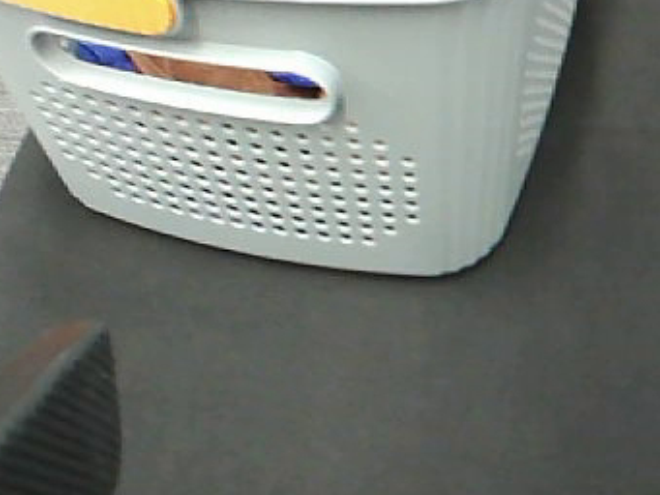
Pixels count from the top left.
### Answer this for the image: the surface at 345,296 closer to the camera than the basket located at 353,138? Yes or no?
no

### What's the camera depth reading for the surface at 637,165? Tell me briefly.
Somewhere near 47.4 cm.

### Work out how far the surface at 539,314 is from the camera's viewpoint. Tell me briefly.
Somewhere near 43.4 cm.

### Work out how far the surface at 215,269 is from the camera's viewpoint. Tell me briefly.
46.7 cm, roughly.

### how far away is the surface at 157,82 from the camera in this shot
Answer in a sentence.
It's 35.8 cm away.

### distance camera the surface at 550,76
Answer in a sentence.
It's roughly 45.7 cm from the lens.

